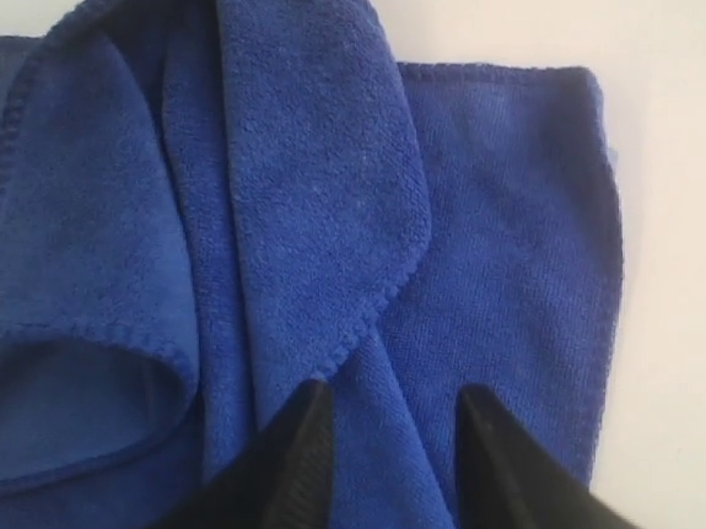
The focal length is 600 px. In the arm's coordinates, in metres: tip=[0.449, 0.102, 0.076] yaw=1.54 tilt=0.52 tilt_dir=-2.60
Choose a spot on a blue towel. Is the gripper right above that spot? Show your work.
Blue towel: pixel (459, 248)
Spot straight below the gripper: (449, 391)
Gap right in the picture ≈ 0.002 m
Gap up in the picture ≈ 0.044 m
Picture right, in the arm's axes = (cos(yaw), sin(yaw)) = (cos(1.54), sin(1.54)) = (0.031, 1.000)
Picture up, in the arm's axes = (-sin(yaw), cos(yaw)) = (-1.000, 0.031)
Move = gap right * picture right + gap up * picture up = 0.002 * (0.031, 1.000) + 0.044 * (-1.000, 0.031) = (-0.044, 0.003) m
Target = tip + move = (0.449, 0.102) + (-0.044, 0.003) = (0.405, 0.105) m
Distance to move = sqrt((-0.044)^2 + 0.003^2) = 0.044 m
Lined up (within 0.02 m)? 0.044 >= 0.02, so no
